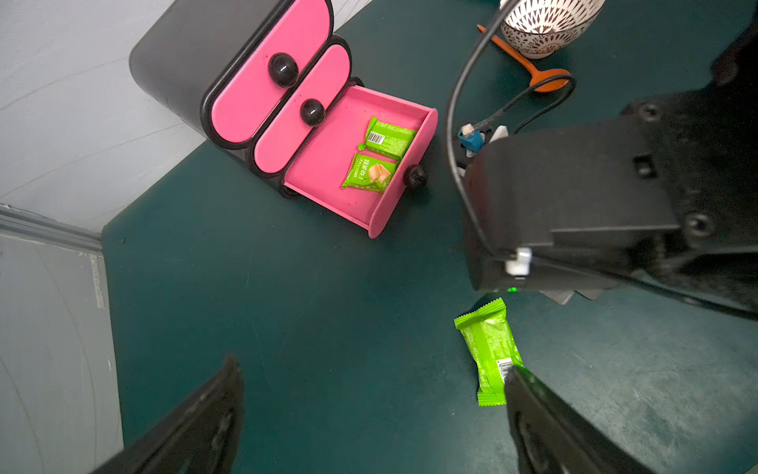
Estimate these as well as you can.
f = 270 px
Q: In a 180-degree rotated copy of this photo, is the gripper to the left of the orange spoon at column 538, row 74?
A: no
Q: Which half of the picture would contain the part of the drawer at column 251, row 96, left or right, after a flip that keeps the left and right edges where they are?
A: left
